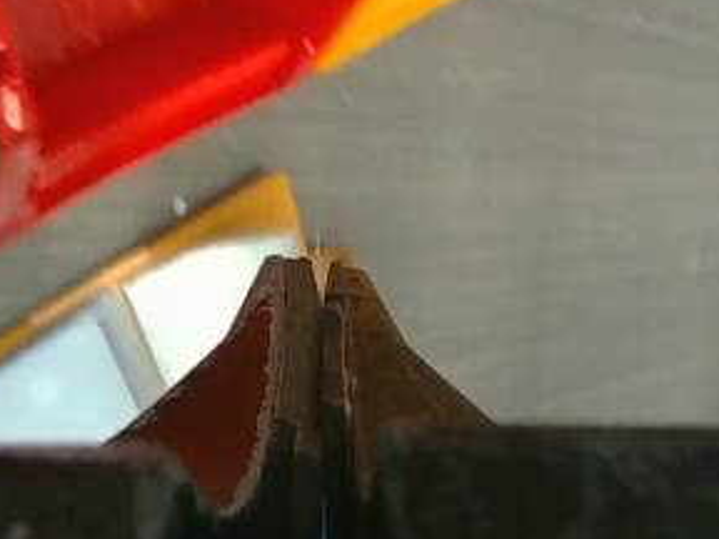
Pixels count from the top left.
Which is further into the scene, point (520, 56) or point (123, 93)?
Point (520, 56).
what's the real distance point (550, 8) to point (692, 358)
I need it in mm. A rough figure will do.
292 mm.
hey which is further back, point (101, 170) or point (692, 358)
Point (692, 358).
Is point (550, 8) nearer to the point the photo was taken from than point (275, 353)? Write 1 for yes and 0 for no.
0
